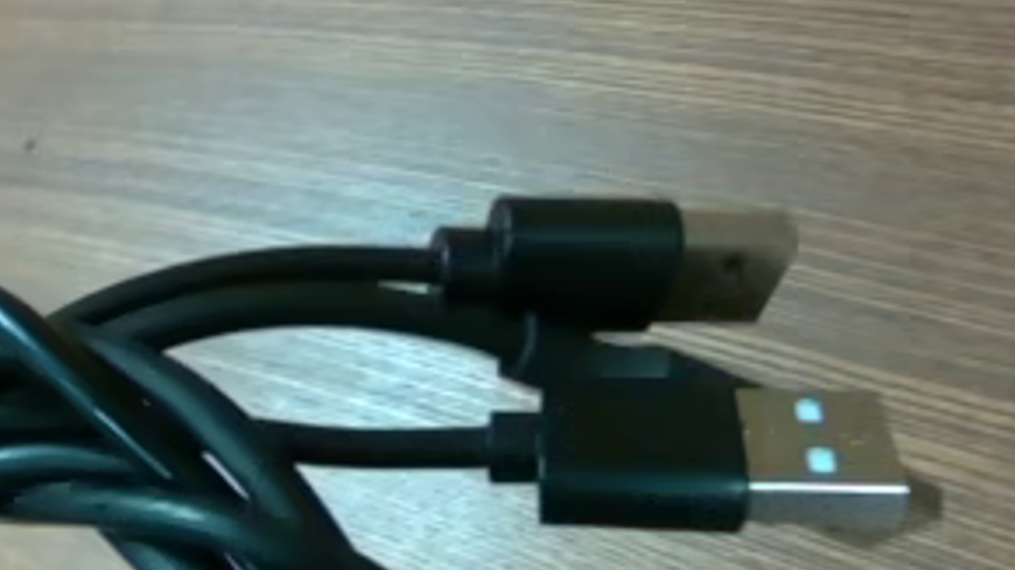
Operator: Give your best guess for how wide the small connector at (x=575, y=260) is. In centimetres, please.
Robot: 1.2 cm.
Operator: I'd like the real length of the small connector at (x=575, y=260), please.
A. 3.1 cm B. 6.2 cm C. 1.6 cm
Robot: A
